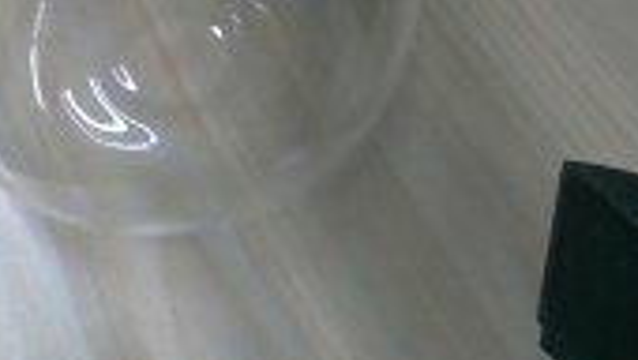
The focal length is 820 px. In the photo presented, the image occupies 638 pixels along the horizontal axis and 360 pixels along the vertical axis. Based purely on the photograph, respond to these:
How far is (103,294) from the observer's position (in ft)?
0.487

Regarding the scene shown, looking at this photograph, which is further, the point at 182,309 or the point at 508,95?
the point at 508,95

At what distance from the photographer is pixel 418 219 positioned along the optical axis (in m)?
0.160

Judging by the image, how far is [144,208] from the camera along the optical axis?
156 mm

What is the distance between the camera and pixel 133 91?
0.542ft

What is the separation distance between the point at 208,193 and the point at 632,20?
0.094m

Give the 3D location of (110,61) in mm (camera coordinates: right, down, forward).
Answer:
(-44, -25, 167)

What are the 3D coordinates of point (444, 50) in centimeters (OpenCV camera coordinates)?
(2.5, -2.7, 17.5)

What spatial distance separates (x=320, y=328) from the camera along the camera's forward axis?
15.0 cm

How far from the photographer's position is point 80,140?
0.525 feet

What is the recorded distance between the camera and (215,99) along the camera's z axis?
6.54 inches

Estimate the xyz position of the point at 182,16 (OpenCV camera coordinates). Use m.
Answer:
(-0.030, -0.035, 0.173)

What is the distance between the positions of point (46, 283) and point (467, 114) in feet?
0.290

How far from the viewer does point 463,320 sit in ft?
0.503

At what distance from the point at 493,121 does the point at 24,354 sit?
0.100 metres

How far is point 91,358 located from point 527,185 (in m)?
0.087

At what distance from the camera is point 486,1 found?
0.590 ft

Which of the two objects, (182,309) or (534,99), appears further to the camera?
(534,99)
